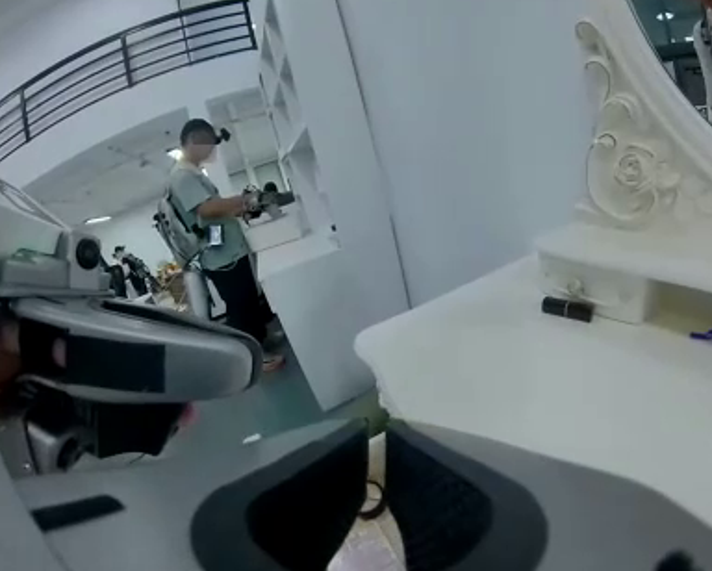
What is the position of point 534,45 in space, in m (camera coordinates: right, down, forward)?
(0.317, -0.440, 0.355)

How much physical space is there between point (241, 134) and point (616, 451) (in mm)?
4718

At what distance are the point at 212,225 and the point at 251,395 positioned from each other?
1.07 metres

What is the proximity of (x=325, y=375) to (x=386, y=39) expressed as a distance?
1.39 meters

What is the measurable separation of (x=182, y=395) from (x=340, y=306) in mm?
1142

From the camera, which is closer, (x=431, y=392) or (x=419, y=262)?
(x=431, y=392)

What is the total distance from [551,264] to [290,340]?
1.05 m

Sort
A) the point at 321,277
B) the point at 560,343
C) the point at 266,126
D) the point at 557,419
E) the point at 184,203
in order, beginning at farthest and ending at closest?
the point at 266,126, the point at 184,203, the point at 321,277, the point at 560,343, the point at 557,419

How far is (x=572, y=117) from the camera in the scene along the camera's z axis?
363mm

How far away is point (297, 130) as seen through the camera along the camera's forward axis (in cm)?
115.7

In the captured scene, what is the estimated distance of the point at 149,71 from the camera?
232.5cm

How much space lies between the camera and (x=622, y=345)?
0.832ft

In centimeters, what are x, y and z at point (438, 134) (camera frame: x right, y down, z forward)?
(23.1, -43.4, 72.3)

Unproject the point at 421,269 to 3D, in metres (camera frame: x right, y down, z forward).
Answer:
(0.268, -0.064, 1.120)

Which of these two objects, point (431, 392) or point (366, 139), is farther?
point (366, 139)

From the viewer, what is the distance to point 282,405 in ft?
4.92

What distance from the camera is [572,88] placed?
337 millimetres

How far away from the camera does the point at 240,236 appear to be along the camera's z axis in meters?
1.67

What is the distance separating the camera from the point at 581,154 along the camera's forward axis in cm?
37.7

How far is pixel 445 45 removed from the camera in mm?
547

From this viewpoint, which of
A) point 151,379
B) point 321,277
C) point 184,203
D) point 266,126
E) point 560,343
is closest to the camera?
point 151,379

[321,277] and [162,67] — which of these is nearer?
[321,277]

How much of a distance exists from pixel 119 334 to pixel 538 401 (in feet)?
1.08
